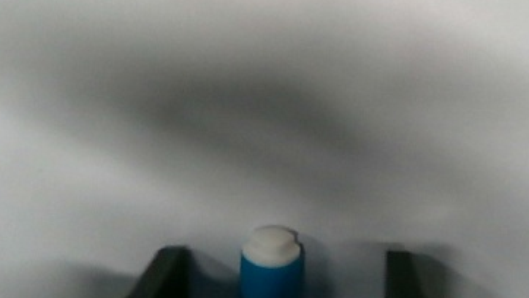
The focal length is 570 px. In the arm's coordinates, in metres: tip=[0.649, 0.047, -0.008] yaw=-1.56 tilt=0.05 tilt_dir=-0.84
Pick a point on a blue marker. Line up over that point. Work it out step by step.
Blue marker: pixel (272, 254)
Going straight down, the gripper lands at: (289, 281)
Gap right in the picture ≈ -0.004 m
Gap up in the picture ≈ 0.013 m
Picture right, in the arm's axes = (cos(yaw), sin(yaw)) = (cos(-1.56), sin(-1.56)) = (0.011, -1.000)
Picture up, in the arm's axes = (-sin(yaw), cos(yaw)) = (1.000, 0.011)
Move = gap right * picture right + gap up * picture up = -0.004 * (0.011, -1.000) + 0.013 * (1.000, 0.011) = (0.013, 0.004) m
Goal = tip + move = (0.649, 0.047) + (0.013, 0.004) = (0.662, 0.051) m
Length of the move = sqrt(0.013^2 + 0.004^2) = 0.014 m
Lined up already (within 0.02 m)? 0.014 < 0.02, so yes
